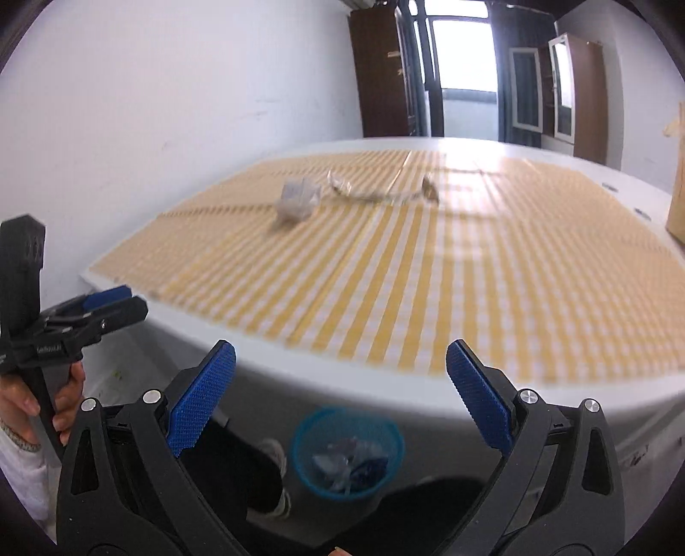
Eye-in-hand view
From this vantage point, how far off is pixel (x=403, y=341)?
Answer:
179 mm
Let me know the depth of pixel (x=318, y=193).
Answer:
385 mm
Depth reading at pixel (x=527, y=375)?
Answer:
132 mm
